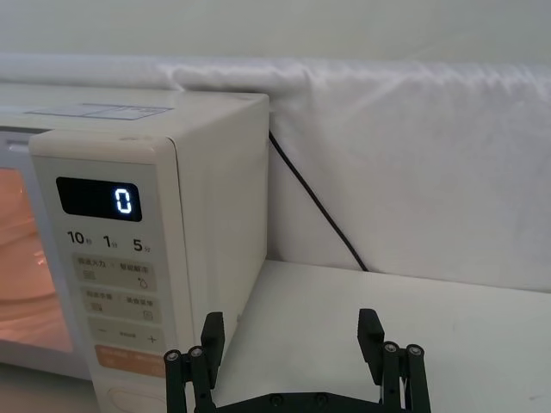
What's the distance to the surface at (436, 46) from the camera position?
About 48.1 centimetres
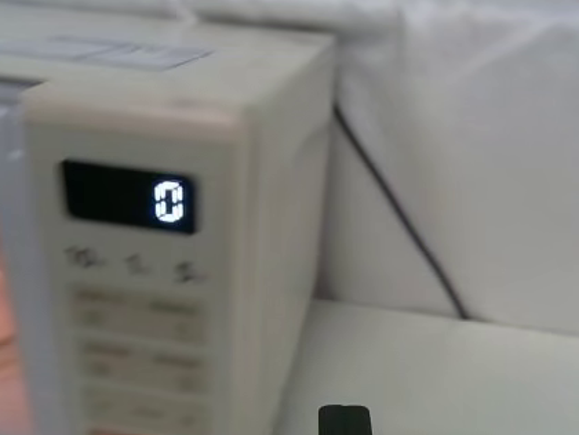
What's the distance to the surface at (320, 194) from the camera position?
About 46.8 centimetres
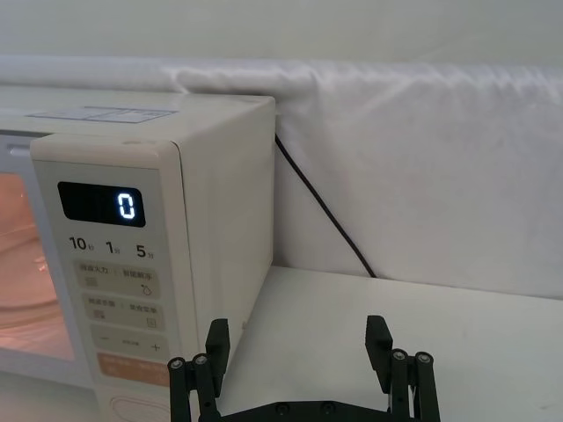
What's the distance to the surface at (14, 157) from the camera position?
About 19.6 centimetres
